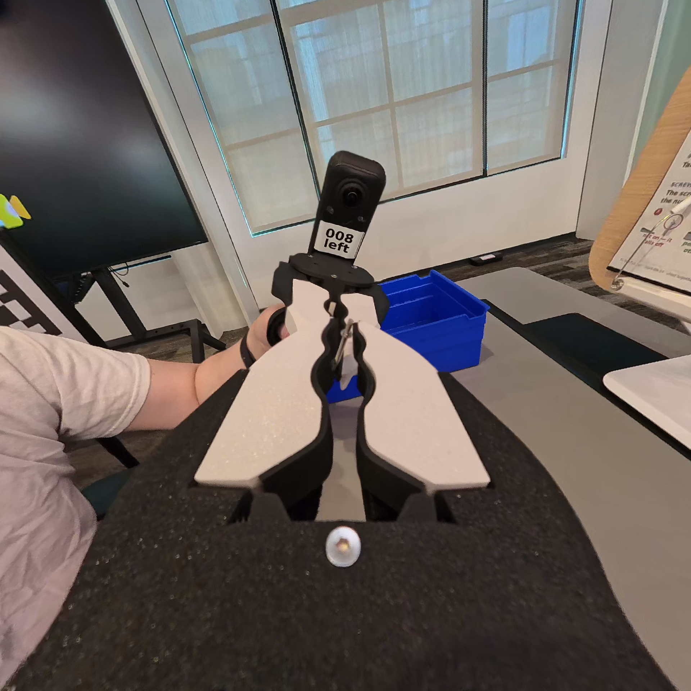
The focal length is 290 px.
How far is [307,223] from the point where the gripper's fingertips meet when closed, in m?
2.83

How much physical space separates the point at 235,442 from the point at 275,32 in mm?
3176

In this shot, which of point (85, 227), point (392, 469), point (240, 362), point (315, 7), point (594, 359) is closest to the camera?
point (392, 469)

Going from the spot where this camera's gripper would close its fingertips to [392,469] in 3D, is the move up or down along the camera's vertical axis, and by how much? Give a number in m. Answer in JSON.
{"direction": "down", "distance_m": 0.039}

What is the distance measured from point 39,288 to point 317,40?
8.998ft

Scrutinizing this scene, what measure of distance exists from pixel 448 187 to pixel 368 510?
302.1 centimetres

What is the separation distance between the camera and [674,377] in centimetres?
35.1

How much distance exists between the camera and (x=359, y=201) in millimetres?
227

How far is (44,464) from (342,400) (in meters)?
0.36

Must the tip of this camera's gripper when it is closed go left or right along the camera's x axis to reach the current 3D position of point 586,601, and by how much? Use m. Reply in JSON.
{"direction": "right", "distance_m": 0.039}

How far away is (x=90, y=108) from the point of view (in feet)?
3.96

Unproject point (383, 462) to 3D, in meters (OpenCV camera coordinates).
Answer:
(0.009, 0.027, 0.067)

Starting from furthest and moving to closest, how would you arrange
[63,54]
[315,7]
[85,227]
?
[315,7] > [85,227] > [63,54]

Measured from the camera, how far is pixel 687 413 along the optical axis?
31.1cm

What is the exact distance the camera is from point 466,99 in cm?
244.9

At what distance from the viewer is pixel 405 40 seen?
2245 mm

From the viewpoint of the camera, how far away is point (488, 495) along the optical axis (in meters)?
0.06

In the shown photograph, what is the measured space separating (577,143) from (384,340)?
3.70m

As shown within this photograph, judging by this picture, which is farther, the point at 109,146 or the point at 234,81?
the point at 234,81

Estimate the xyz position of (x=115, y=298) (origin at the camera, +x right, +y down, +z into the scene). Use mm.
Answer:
(-1294, -267, 1633)

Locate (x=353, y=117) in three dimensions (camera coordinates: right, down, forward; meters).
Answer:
(0.071, -1.915, 2.435)

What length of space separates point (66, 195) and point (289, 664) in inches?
77.03

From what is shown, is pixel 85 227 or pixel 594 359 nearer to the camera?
pixel 594 359

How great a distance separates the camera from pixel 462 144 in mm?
2597

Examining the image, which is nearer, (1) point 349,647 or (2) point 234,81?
(1) point 349,647

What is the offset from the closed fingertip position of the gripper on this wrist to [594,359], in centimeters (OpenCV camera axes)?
(35.5, 3.1, 27.0)

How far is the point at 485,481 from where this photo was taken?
0.207ft
